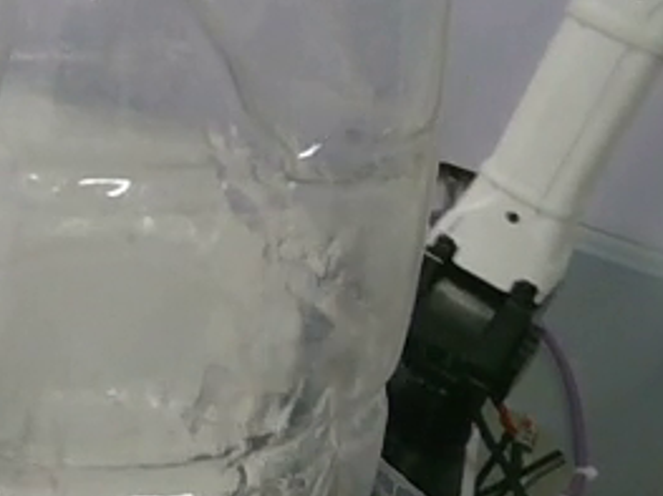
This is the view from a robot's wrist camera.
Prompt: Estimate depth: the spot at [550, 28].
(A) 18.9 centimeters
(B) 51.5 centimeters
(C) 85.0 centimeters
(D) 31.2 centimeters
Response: C

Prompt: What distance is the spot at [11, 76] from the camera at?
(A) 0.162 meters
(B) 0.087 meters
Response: B

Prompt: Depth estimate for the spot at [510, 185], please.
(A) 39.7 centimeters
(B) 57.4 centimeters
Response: B

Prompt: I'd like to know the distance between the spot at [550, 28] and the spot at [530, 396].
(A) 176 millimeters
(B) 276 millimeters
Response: B

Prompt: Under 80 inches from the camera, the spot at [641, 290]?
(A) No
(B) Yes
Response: B

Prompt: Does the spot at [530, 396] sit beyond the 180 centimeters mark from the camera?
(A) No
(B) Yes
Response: A

